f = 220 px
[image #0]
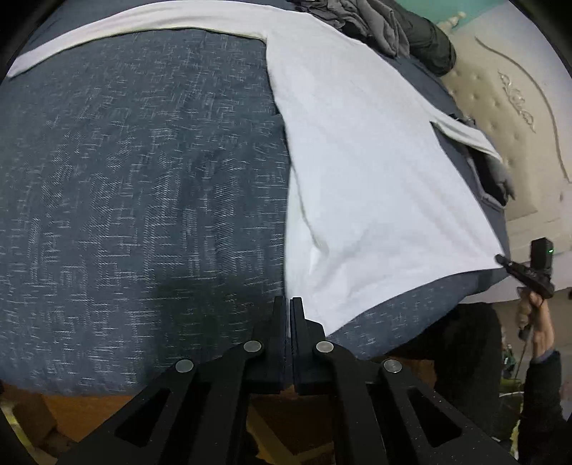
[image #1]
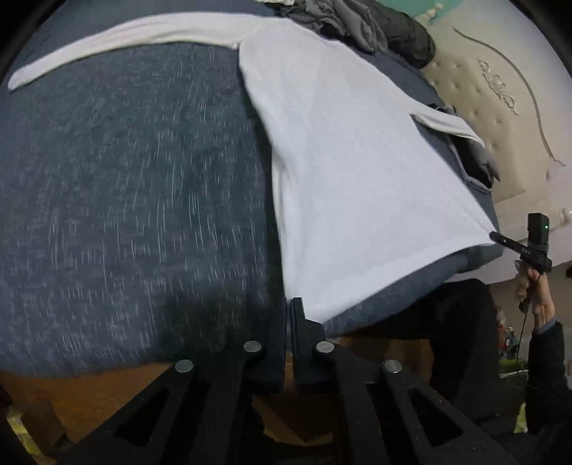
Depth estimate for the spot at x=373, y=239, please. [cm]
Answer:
23.6 cm
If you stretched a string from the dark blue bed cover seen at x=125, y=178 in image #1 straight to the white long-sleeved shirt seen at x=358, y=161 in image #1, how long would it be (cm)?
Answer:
26.6 cm
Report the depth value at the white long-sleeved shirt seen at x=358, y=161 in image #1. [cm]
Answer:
26.8 cm
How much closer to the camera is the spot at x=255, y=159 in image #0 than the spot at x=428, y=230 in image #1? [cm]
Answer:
12.9 cm
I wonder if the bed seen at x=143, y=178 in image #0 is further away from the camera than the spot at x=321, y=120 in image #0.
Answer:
no
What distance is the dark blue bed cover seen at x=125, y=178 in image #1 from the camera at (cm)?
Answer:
14.4 cm
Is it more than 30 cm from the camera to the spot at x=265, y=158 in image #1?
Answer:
no
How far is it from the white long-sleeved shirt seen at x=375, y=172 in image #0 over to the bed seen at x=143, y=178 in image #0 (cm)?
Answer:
22.0 cm
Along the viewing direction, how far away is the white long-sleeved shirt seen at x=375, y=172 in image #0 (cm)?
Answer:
22.0 cm
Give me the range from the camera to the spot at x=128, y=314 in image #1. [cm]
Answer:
12.5 cm
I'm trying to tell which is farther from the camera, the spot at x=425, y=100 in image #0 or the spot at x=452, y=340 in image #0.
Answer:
the spot at x=425, y=100 in image #0
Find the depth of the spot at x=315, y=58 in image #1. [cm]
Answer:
32.4 cm
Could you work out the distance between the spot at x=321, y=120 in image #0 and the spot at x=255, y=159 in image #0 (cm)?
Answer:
10.2 cm
